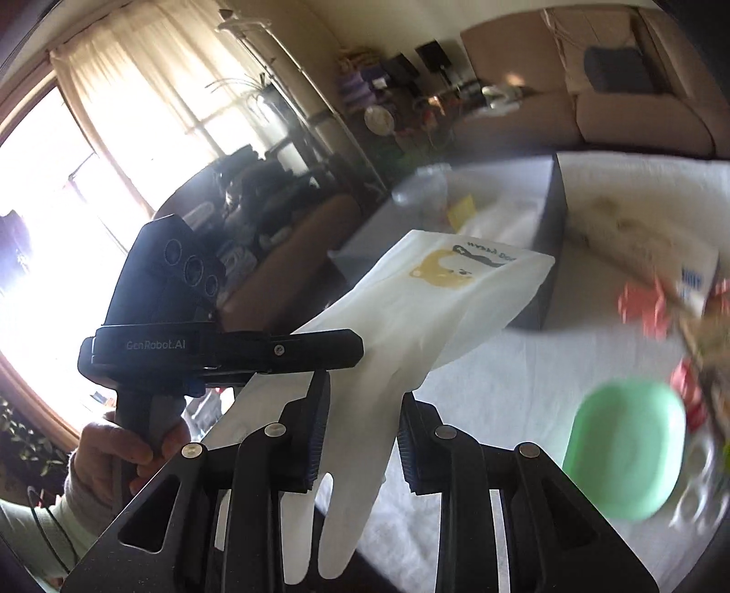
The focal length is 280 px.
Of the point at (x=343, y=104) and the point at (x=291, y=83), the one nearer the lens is the point at (x=291, y=83).
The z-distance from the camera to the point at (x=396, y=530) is 21.5 cm.
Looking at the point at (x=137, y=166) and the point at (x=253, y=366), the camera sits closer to the point at (x=253, y=366).
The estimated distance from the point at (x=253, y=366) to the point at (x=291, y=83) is 164.4 cm.
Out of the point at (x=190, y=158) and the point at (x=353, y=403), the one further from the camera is the point at (x=190, y=158).
